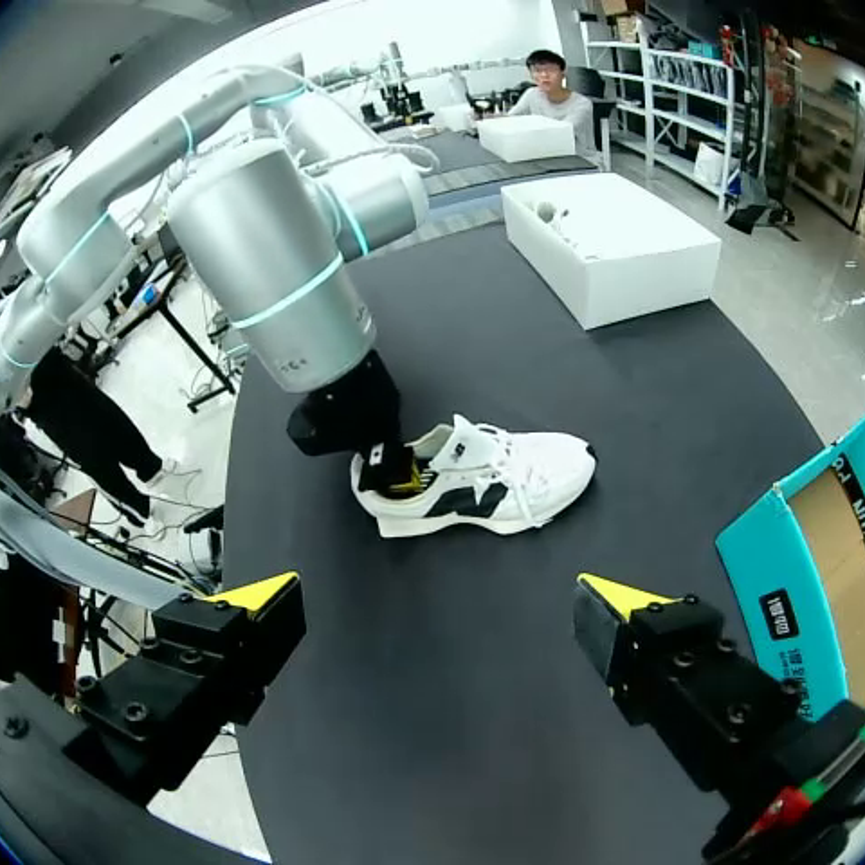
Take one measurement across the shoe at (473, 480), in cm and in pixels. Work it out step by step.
Real size ≈ 11.4 cm
Edges: (473, 424), (474, 523)
Apparent size = √((474 − 473)² + (523 − 424)²) = 99 px
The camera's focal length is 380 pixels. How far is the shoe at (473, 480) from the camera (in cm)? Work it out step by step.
Distance = focal length × real size / apparent size = 380 × 11.4 / 99 = 43.8 cm
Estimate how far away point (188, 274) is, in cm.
368.7
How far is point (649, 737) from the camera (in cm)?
27.4
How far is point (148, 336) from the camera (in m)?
3.02
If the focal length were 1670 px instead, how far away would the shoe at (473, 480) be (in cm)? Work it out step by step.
Distance = focal length × real size / apparent size = 1670 × 11.4 / 99 = 192.3 cm
